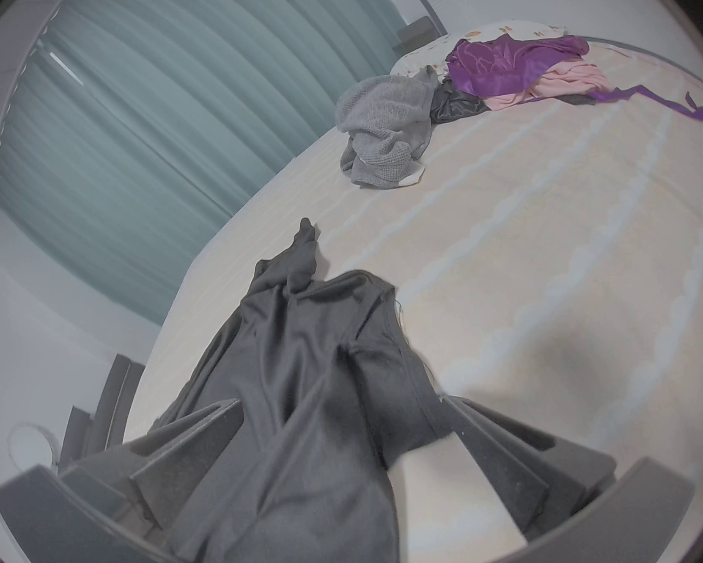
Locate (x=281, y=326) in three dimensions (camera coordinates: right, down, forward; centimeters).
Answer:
(-7.6, 4.9, 22.9)

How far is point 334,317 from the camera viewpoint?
0.198 metres

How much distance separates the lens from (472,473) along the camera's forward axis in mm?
81

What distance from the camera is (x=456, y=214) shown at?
0.189 meters

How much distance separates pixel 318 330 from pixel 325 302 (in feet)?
0.097

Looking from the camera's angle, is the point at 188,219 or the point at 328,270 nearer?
the point at 328,270

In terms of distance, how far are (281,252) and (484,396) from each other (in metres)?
0.330

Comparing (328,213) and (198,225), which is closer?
(328,213)

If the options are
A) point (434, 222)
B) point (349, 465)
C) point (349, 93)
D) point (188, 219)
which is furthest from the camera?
point (188, 219)

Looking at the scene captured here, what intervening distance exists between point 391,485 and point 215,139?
161.5cm

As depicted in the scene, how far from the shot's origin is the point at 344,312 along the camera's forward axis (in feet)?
0.639

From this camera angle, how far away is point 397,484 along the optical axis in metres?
0.095

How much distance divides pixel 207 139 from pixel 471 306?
158.3 cm

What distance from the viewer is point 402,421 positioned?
0.383 feet

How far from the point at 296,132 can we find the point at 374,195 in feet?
4.110

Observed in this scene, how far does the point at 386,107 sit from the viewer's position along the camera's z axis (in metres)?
0.265

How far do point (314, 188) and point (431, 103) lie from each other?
286 mm

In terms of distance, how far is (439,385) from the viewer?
0.393 ft

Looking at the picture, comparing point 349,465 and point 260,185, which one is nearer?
point 349,465

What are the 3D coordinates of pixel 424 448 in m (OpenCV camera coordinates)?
(0.043, 0.093, 0.102)

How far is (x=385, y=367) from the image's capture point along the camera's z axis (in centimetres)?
14.4

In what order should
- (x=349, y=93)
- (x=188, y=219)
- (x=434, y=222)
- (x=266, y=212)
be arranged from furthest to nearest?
1. (x=188, y=219)
2. (x=266, y=212)
3. (x=349, y=93)
4. (x=434, y=222)

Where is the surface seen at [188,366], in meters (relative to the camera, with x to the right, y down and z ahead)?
(-0.321, 0.165, 0.344)
